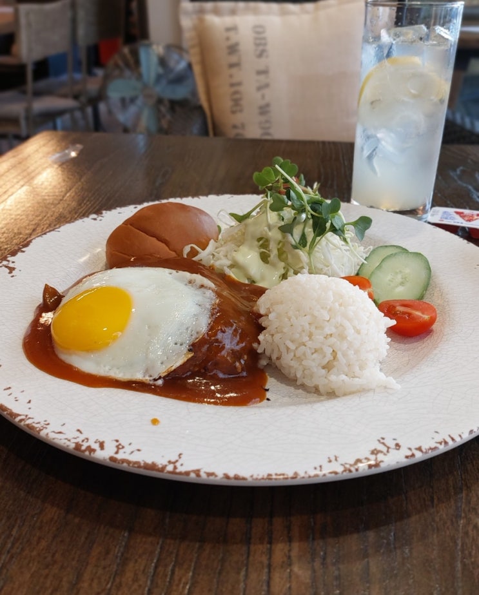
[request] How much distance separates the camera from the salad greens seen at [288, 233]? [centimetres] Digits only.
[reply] 55.8
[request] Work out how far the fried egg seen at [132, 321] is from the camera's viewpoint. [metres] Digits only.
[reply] 0.461
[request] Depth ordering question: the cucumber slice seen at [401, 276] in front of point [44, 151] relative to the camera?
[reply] Yes.
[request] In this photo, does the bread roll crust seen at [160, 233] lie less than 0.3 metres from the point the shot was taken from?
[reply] No.
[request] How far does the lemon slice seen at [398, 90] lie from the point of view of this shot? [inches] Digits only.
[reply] 23.5
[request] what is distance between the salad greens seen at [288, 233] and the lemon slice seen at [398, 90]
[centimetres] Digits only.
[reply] 13.2
